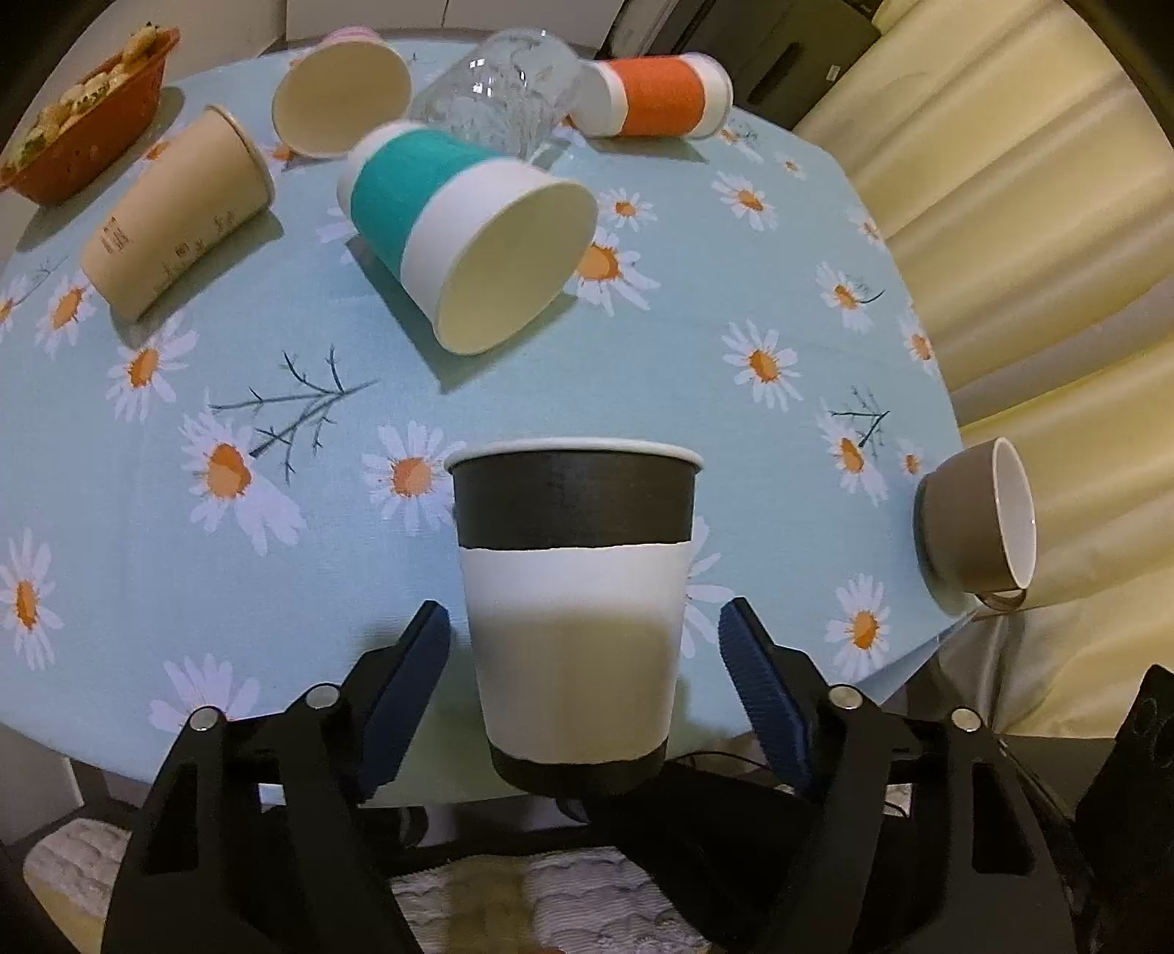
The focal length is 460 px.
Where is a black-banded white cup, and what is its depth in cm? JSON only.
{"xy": [572, 531], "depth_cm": 9.8}
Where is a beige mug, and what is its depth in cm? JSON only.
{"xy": [976, 511], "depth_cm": 19.2}
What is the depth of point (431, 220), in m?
0.114
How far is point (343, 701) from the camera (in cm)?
6.9
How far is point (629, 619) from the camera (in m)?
0.102
